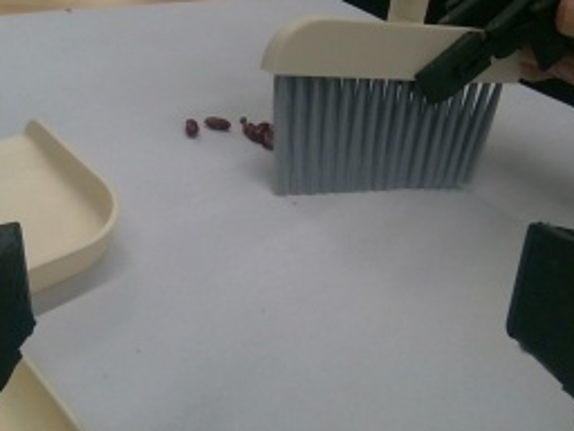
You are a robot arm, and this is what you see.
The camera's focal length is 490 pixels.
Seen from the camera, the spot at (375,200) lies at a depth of 0.310 m.
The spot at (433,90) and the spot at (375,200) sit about 0.070 m from each other.
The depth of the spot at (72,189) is 0.224 m.
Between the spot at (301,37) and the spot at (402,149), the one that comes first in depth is the spot at (301,37).
